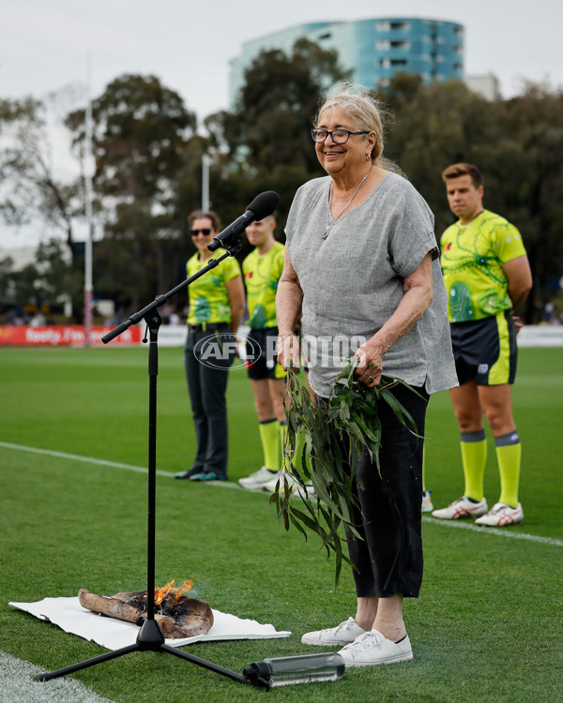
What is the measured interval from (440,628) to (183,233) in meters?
56.3

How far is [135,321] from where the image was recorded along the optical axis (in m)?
3.60

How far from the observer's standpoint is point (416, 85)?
57375mm

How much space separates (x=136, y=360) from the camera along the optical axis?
3067cm

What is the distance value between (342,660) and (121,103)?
6172 cm

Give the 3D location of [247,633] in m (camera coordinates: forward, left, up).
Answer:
(3.96, 0.15, -1.20)

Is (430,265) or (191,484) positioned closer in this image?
(430,265)

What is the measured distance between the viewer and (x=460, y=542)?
5.86m

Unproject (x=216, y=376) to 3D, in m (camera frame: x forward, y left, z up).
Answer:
(8.55, 0.60, -0.23)

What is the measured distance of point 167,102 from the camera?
205ft

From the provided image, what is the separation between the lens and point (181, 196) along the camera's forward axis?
184ft

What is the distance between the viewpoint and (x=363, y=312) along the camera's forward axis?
3709mm

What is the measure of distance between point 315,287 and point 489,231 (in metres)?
2.97

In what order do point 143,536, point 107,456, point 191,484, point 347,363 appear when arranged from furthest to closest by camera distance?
point 107,456, point 191,484, point 143,536, point 347,363

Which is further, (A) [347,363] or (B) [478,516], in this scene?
(B) [478,516]

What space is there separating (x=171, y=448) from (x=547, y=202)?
44461 millimetres

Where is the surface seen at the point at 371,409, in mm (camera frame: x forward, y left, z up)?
(3553, -343, -221)

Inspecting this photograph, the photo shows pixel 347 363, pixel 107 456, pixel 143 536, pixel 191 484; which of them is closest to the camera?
pixel 347 363

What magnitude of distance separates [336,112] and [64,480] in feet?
17.8

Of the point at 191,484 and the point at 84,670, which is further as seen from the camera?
the point at 191,484

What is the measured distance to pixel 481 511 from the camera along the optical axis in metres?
6.75

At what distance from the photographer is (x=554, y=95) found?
5219 centimetres

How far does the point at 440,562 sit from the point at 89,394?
43.7 ft
